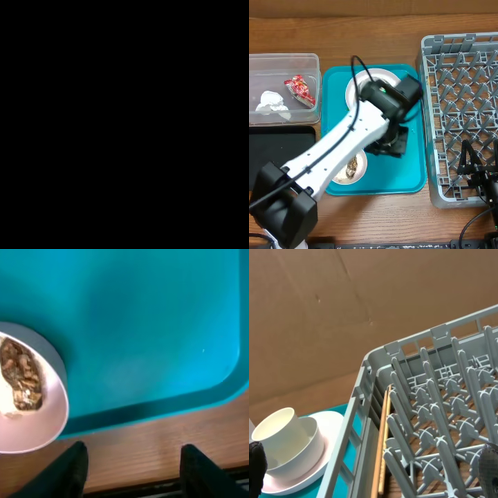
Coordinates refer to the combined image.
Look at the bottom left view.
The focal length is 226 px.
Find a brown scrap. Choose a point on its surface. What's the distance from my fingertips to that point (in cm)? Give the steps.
Where the fingertips would meet: at (132, 453), depth ~ 9.5 cm
Brown scrap: at (21, 374), depth ~ 17.9 cm
Forward = object depth - fingertip depth = 17.9 - 9.5 = 8.4 cm
Right of the fingertips ~ -9.0 cm
Down from the fingertips ~ -3.3 cm
Distance = sqrt(forward**2 + right**2 + down**2) = sqrt(8.4**2 + (-9.0)**2 + (-3.3)**2) = 12.7 cm
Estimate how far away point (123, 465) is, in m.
0.29
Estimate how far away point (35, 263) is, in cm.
16.9
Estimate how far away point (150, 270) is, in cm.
17.5
